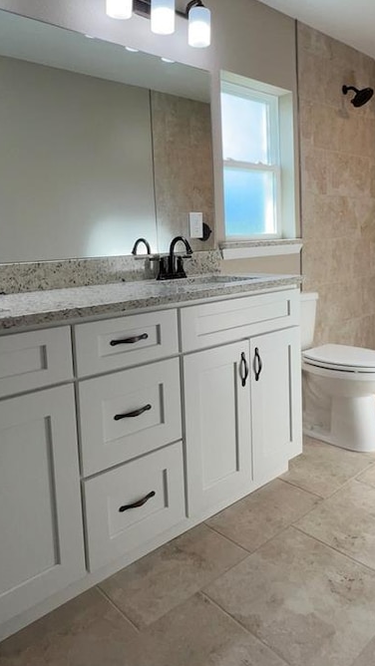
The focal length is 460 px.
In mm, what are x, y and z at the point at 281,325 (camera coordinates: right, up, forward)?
(414, 44, 2000)

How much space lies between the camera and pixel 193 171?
2.15 metres

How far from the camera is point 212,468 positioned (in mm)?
1802

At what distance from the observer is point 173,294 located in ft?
5.08

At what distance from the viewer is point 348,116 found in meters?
2.94

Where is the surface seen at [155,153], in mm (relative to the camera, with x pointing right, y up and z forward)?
(-148, 832, 2014)

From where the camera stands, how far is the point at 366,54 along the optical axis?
3001 mm

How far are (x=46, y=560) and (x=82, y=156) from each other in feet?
4.65

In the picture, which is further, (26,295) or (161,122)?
(161,122)

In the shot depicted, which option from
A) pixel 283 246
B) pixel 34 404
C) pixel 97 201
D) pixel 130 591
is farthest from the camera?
pixel 283 246

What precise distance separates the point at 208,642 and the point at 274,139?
7.87 ft

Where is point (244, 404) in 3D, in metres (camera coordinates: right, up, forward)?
(0.23, -0.27, 1.88)

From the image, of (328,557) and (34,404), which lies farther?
(328,557)

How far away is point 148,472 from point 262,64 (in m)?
2.12

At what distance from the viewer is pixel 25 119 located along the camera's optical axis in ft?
5.39

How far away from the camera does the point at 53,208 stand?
1.76m

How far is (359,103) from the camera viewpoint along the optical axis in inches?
112

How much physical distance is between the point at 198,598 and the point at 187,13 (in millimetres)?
2329

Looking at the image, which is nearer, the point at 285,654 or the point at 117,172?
the point at 285,654

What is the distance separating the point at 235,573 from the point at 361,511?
606 millimetres

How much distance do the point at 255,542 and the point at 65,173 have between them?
1565 mm

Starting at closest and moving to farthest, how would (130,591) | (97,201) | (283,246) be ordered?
1. (130,591)
2. (97,201)
3. (283,246)

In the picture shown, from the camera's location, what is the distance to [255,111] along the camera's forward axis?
2.52 m
